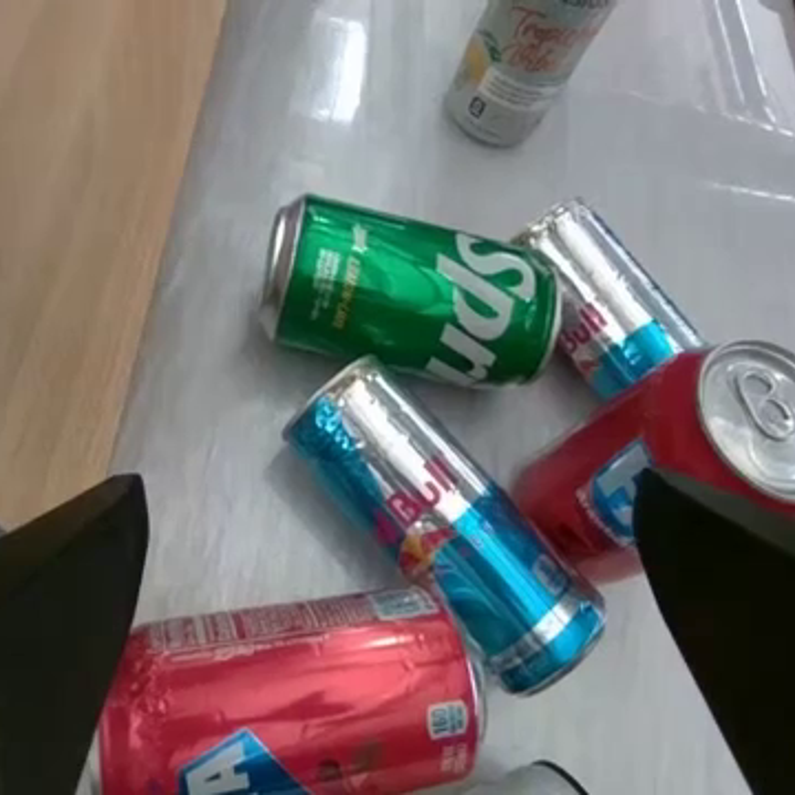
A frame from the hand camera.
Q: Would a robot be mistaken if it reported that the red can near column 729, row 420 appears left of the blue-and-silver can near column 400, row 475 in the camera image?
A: Yes
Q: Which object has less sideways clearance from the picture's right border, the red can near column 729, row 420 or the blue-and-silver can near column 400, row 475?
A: The red can
